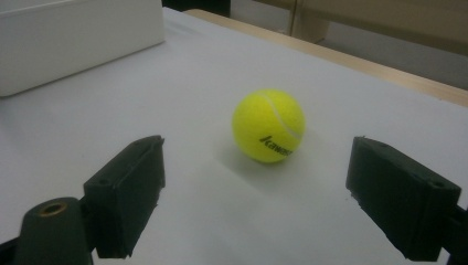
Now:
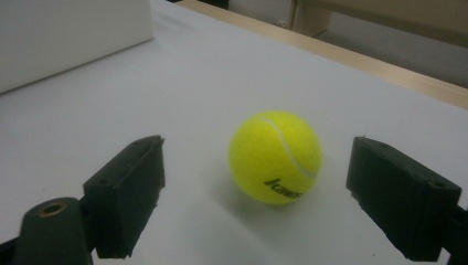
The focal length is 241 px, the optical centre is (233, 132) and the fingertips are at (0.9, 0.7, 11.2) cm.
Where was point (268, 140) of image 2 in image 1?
[261, 106]
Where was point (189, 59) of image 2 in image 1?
[196, 58]
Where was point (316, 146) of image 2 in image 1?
[299, 113]
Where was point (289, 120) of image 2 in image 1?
[279, 93]
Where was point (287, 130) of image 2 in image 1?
[276, 100]
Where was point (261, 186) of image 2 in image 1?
[256, 142]
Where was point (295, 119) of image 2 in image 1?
[283, 93]
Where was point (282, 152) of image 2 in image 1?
[272, 115]
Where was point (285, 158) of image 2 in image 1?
[275, 119]
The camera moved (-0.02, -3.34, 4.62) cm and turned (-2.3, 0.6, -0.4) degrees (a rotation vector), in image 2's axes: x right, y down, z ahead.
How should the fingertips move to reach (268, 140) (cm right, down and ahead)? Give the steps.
Same point in image 1: (261, 106)
Lens distortion: small
Without the rotation = (261, 106) rotated by (2.3, -0.6, 0.4) degrees = (259, 96)
Parallax in y = 96 − 140 = -44 px
Pixels from centre = 96 − 132 = -36 px
Depth = (focal length × move down − pixels from centre × move ahead) / parallax = (241 × (-3.34) − (-36) × 4.62) / (-44) = (-804.94 − (-166.32)) / (-44) = -638.62 / (-44) = 14.5 cm
Right of the camera = (x − centre x) × depth / focal length = (268 − 233) × 14.5 / 241 = 2.1 cm
Down from the camera = (y − centre y) × depth / focal length = (140 − 132) × 14.5 / 241 = 0.5 cm
Offset = (right, down, depth) − fingertips = (2.1, 0.5, 14.5) − (0.9, 0.7, 11.2) = (1.2, -0.2, 3.3) cm
Between the fingers? no
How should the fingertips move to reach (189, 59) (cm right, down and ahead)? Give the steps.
Same point in image 1: (196, 58)
Lens distortion: small
Without the rotation = (196, 58) rotated by (2.3, -0.6, 0.4) degrees = (193, 47)
Parallax in y = 47 − 59 = -12 px
Pixels from centre = 47 − 132 = -85 px
Depth = (focal length × move down − pixels from centre × move ahead) / parallax = (241 × (-3.34) − (-85) × 4.62) / (-12) = (-804.94 − (-392.7)) / (-12) = -412.24 / (-12) = 34.4 cm
Right of the camera = (x − centre x) × depth / focal length = (189 − 233) × 34.4 / 241 = -6.3 cm
Down from the camera = (y − centre y) × depth / focal length = (59 − 132) × 34.4 / 241 = -10.4 cm
Offset = (right, down, depth) − fingertips = (-6.3, -10.4, 34.4) − (0.9, 0.7, 11.2) = (-7.2, -11.1, 23.2) cm
Between the fingers? no
